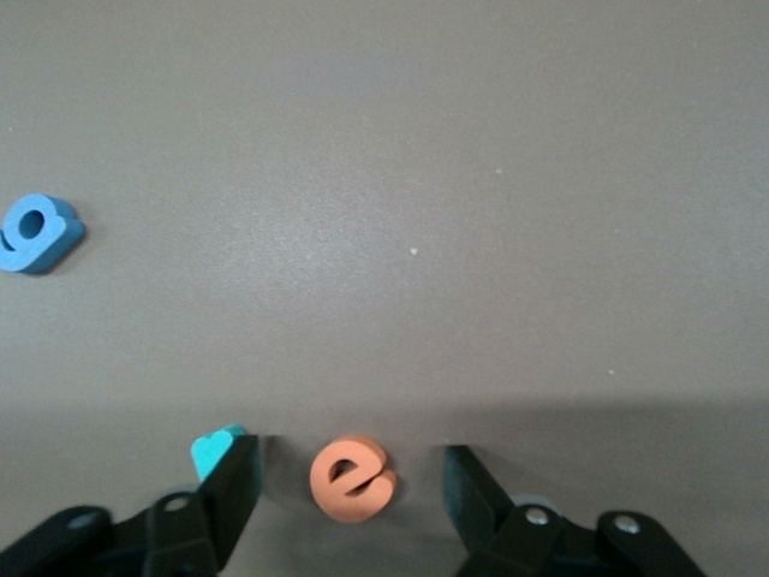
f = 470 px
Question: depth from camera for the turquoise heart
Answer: 15 centimeters.

